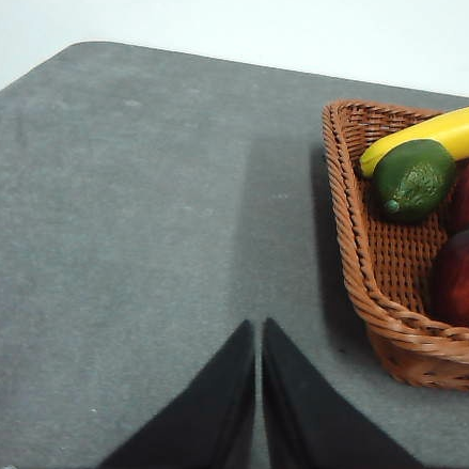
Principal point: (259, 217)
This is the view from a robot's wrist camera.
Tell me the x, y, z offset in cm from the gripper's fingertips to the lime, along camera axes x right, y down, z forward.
[10.9, -5.8, 22.3]
